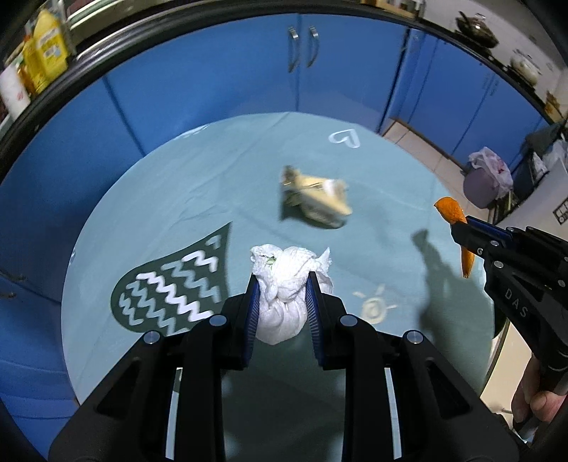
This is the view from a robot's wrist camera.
Input: Guess how far the crumpled white tissue seen at (284, 281) is from the lens.
Output: about 0.113m
Input: Say how far pixel (127, 120) is from the crumpled white tissue seen at (284, 281).
Output: about 0.317m
Input: the camera and pixel (156, 276) more than 0.42m apart? (yes/no)
Output: no
